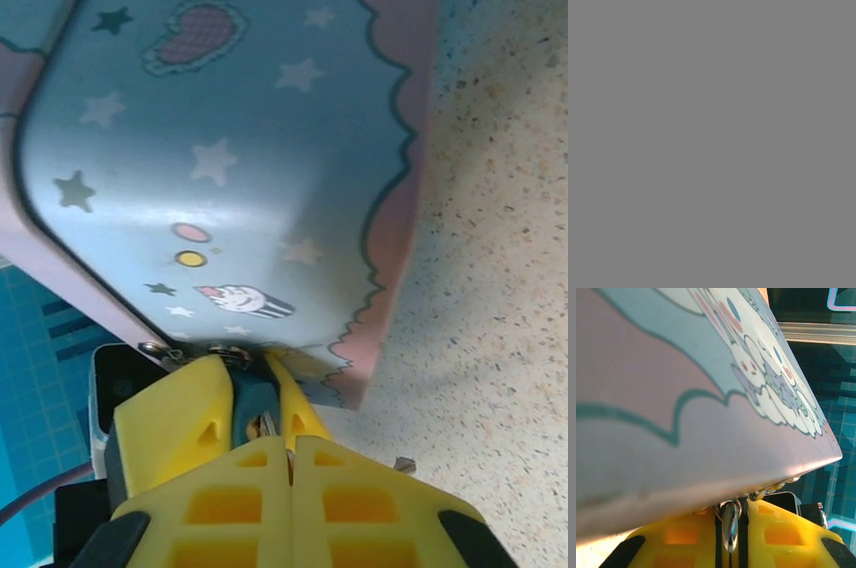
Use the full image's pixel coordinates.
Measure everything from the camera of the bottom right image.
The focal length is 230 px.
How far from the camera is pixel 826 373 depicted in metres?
0.63

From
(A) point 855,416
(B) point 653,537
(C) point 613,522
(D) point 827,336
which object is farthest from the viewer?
(D) point 827,336

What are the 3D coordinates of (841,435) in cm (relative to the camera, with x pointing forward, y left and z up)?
(58.2, -33.4, -1.9)

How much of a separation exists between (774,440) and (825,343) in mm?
683

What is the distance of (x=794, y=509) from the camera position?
203 millimetres

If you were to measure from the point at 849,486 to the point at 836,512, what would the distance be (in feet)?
0.23

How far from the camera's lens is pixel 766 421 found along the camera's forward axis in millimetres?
90

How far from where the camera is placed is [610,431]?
0.134 ft

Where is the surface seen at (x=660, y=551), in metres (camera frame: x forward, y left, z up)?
(0.058, 0.014, -0.031)

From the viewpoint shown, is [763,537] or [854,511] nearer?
[763,537]

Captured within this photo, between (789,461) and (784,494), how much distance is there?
0.14 m

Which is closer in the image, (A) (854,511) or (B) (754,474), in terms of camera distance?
(B) (754,474)

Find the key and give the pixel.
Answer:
(729, 527)

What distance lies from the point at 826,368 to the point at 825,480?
317 millimetres

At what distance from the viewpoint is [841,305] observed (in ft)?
1.79

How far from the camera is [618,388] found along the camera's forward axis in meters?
0.04

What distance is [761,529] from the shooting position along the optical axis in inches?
2.71

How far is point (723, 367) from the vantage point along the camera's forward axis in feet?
0.27
